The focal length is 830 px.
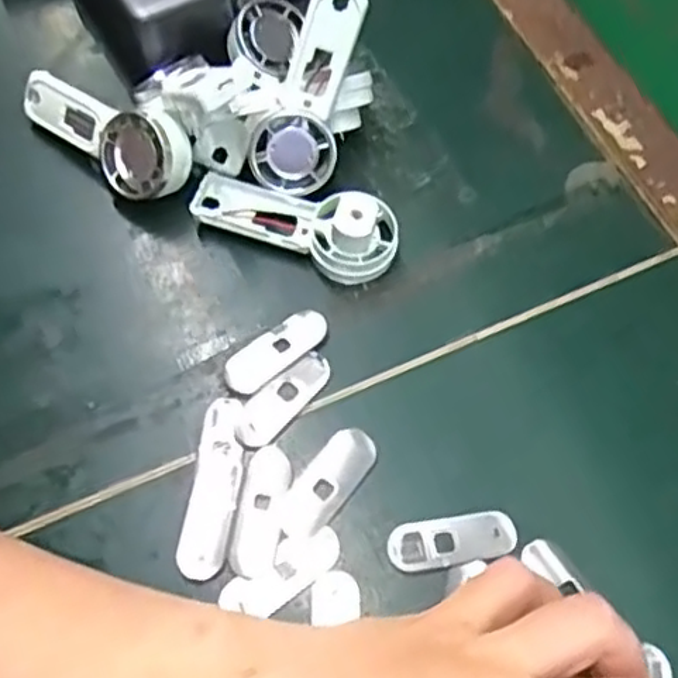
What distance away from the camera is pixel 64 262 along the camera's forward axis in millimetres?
377

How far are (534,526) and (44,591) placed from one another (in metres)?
0.18

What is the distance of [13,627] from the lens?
24.2 centimetres

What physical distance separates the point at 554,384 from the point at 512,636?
0.404 feet

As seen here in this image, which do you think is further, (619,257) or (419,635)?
(619,257)

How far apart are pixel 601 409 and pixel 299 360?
12.9 centimetres

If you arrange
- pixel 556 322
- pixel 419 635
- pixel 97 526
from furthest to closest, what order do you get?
pixel 556 322, pixel 97 526, pixel 419 635

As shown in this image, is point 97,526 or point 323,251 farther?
point 323,251

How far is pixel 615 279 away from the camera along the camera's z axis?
382 mm

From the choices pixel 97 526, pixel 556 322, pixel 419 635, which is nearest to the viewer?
pixel 419 635

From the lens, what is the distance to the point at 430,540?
32.8cm

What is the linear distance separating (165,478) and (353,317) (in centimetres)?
10.6

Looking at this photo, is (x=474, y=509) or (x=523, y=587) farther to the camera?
(x=474, y=509)

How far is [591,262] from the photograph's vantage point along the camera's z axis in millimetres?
386

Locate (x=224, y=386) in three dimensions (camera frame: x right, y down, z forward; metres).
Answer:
(-0.048, 0.020, 0.354)

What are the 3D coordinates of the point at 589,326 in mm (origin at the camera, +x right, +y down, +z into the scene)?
(112, -6, 368)

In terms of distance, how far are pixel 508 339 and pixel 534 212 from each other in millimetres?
71

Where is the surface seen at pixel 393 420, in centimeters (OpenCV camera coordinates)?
(2.3, 3.4, 35.1)

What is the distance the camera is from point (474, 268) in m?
0.39

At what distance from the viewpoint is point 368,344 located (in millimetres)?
366

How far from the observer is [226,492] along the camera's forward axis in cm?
33.4

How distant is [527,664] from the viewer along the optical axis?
0.832 ft

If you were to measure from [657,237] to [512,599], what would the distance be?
20.6cm
